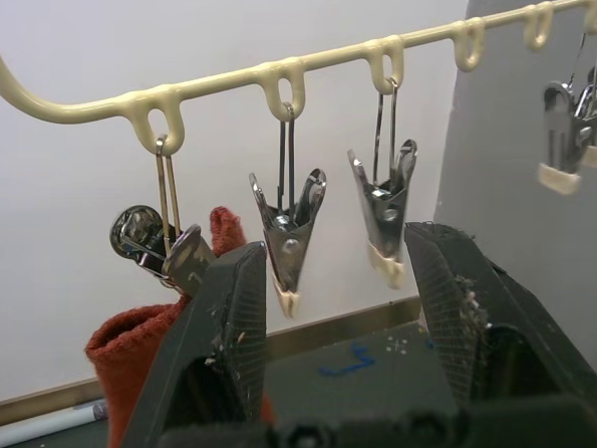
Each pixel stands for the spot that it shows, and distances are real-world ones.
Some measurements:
The Euclidean distance from pixel <190, 331> to pixel <140, 210> measures 132mm.
Pixel <140, 210> has a depth from the camera of 186mm.
Pixel <428, 270> has a depth from the camera of 86mm.
